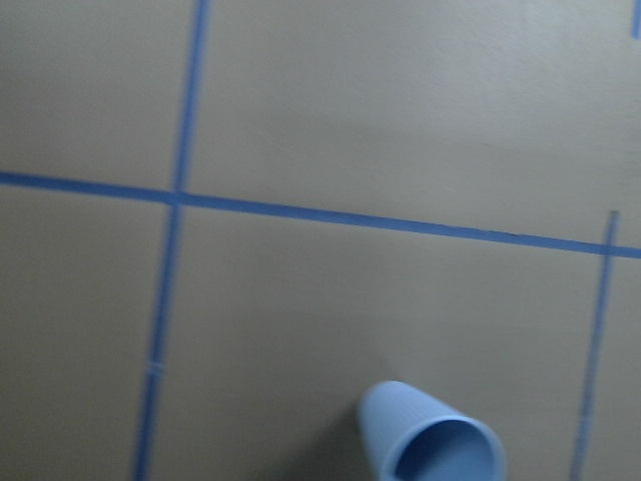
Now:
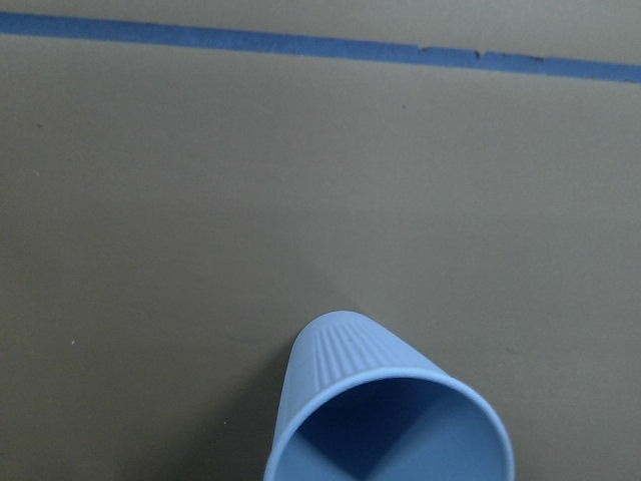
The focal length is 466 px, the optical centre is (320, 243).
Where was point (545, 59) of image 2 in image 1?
[520, 236]
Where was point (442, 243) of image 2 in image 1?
[457, 341]
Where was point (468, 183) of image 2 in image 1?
[474, 306]
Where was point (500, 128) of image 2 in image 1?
[493, 274]
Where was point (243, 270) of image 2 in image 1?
[340, 353]
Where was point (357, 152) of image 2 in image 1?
[411, 285]
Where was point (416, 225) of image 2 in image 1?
[442, 330]
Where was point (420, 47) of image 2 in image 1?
[450, 226]
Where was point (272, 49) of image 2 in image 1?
[367, 224]
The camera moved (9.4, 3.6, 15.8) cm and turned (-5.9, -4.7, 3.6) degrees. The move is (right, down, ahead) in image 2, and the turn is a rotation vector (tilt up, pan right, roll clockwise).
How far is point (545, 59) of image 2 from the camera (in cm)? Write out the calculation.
Match in image 1: (520, 236)
Lens distortion: small
Corrected for the turn = (520, 236) rotated by (5.9, 4.7, -3.6) degrees = (567, 172)
Parallax in y = 172 - 59 = 113 px
Pixels from centre = 172 - 243 = -71 px
Depth = (focal length * move down - pixels from centre * move ahead) / parallax = (466 * 3.6 - (-71) * 15.8) / 113 = (1677.6 - (-1121.8)) / 113 = 2799.4 / 113 = 24.8 cm
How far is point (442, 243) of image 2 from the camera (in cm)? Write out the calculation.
Match in image 1: (457, 341)
Lens distortion: small
Corrected for the turn = (457, 341) rotated by (5.9, 4.7, -3.6) degrees = (502, 284)
Parallax in x = 502 - 442 = 60 px
Pixels from centre = 502 - 320 = 182 px
Depth = (focal length * move right - pixels from centre * move ahead) / parallax = (466 * 9.4 - 182 * 15.8) / 60 = (4380.4 - 2875.6) / 60 = 1504.8 / 60 = 25.1 cm
